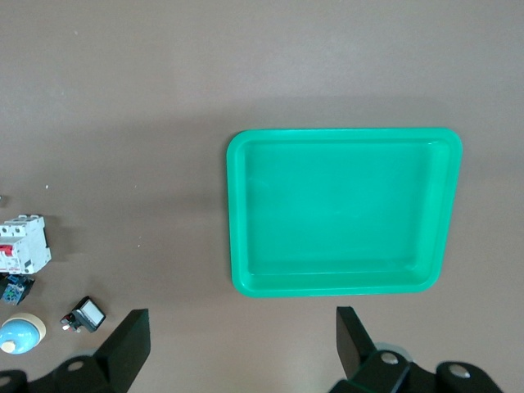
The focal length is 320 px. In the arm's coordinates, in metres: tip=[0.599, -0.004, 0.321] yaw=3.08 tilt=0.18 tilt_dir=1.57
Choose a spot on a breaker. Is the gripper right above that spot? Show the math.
Breaker: pixel (24, 250)
Spot straight below the gripper: (251, 175)
Offset right in the picture: about -0.322 m
Offset up in the picture: about -0.089 m
Picture right, in the arm's axes = (cos(yaw), sin(yaw)) = (cos(3.08), sin(3.08)) = (-0.998, 0.062)
Picture up, in the arm's axes = (-sin(yaw), cos(yaw)) = (-0.062, -0.998)
Move = offset right * picture right + offset up * picture up = -0.322 * (-0.998, 0.062) + (-0.089) * (-0.062, -0.998) = (0.327, 0.069) m
Target = tip + move = (0.599, -0.004) + (0.327, 0.069) = (0.926, 0.065) m
Distance to move = sqrt(0.327^2 + 0.069^2) = 0.334 m
Lined up (within 0.02 m)? 0.334 >= 0.02, so no
